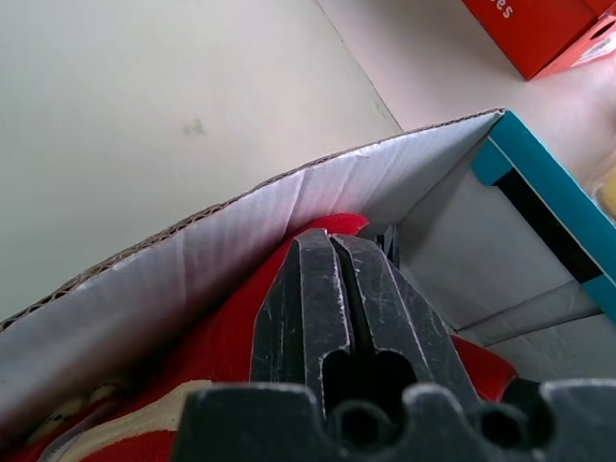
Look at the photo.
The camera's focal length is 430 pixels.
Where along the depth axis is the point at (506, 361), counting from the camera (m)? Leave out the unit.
0.169
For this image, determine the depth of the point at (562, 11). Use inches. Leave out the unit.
10.8
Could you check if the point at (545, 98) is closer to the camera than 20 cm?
no
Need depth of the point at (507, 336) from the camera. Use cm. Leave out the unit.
17.8
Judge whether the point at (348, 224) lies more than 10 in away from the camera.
no
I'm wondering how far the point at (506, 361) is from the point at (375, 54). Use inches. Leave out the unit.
7.3
